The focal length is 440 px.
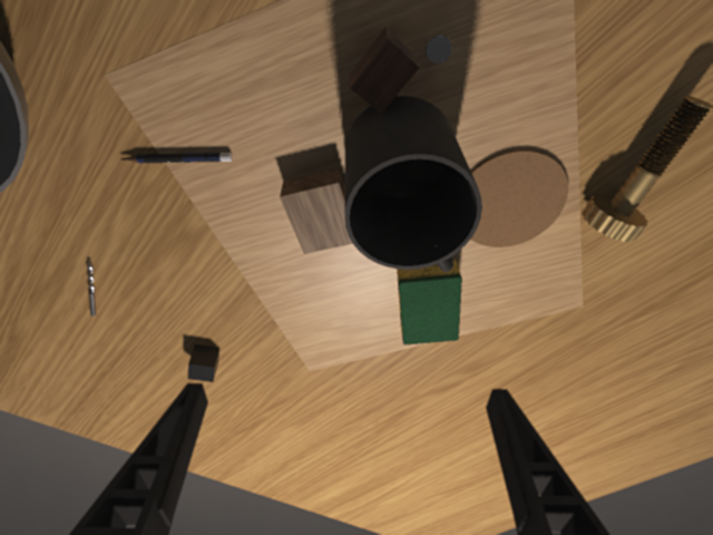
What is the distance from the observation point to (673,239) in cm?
42.5

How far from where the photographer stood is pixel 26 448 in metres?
2.005

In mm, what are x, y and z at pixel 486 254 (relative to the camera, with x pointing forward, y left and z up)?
(433, -127, 13)

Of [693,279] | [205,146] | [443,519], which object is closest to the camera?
[205,146]

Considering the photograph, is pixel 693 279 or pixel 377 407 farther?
pixel 377 407

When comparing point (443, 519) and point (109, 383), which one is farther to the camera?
point (443, 519)

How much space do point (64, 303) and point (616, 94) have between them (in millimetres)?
548

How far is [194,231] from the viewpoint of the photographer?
41.0cm

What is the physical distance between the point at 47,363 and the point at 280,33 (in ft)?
1.567

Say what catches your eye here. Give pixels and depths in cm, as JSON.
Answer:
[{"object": "sponge", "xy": [429, 304], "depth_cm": 43.8}, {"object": "bolt", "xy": [644, 176], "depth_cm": 34.5}, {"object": "pen", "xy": [179, 157], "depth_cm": 35.5}, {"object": "coin", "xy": [438, 49], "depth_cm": 31.0}, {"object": "mug", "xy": [408, 193], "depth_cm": 38.2}, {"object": "block", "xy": [316, 210], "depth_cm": 36.6}]

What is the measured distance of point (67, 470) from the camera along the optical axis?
2.147 metres

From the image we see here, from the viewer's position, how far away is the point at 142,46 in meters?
0.308

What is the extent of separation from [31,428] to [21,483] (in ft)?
1.917

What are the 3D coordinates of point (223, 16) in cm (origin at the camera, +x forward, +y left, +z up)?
(29.7, 8.9, 16.8)

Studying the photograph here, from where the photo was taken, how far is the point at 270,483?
74.4 cm

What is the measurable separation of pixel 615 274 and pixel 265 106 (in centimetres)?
37.6

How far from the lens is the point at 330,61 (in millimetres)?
316

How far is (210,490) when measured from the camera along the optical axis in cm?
231.4
